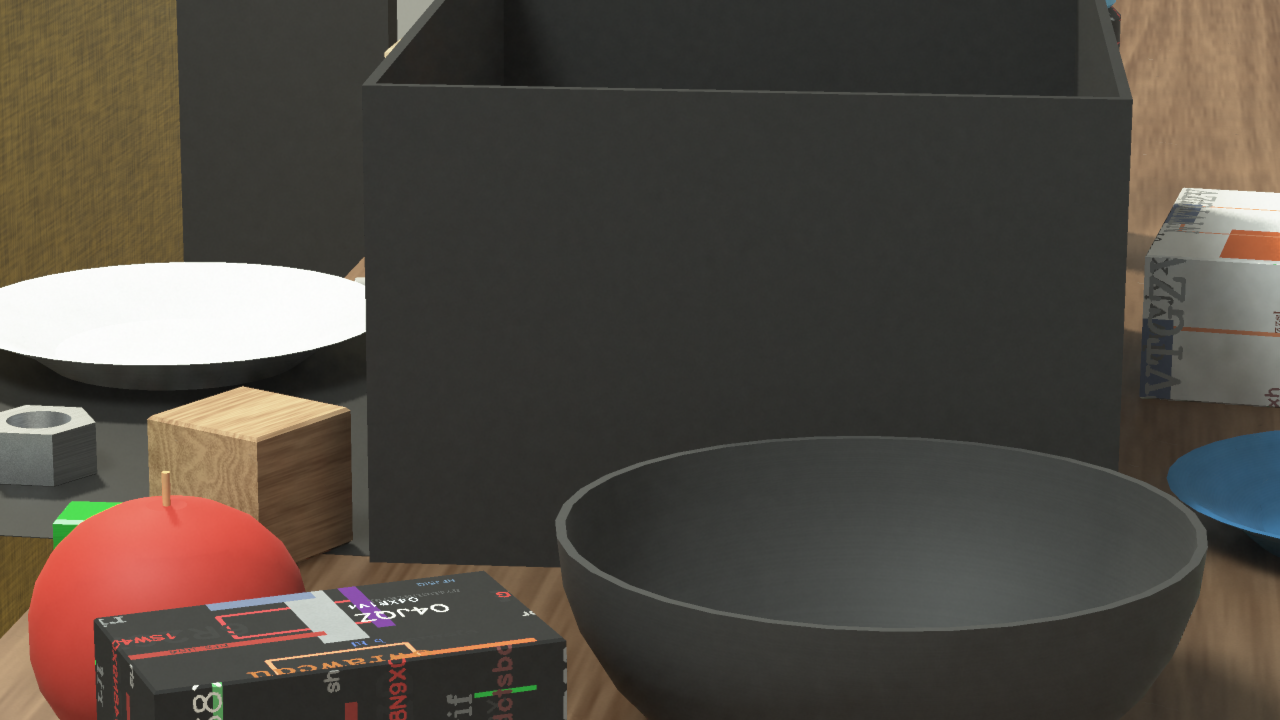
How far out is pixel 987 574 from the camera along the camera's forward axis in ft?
3.783

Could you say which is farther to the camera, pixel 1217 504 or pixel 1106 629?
pixel 1217 504

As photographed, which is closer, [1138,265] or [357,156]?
[1138,265]

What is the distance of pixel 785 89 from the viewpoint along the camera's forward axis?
1.600 m

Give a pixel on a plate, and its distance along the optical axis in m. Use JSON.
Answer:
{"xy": [178, 322], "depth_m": 1.587}

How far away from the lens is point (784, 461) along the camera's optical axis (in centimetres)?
116.3

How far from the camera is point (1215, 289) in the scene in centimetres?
146.8

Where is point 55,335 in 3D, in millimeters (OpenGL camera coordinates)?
(-251, 11, -1556)

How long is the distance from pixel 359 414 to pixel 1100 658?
0.516 m

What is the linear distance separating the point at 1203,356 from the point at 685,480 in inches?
15.54

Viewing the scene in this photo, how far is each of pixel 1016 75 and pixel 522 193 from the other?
16.37 inches

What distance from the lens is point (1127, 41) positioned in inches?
91.48

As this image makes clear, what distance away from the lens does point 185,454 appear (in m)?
1.262

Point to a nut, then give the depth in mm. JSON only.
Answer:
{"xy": [46, 445], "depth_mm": 1355}

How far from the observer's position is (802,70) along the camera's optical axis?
62.90 inches

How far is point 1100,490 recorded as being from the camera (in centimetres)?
113.2

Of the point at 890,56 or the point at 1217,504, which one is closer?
the point at 1217,504

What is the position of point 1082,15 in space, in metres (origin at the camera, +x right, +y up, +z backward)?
(0.186, 0.145, -1.522)

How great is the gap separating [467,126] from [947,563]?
22.5 centimetres
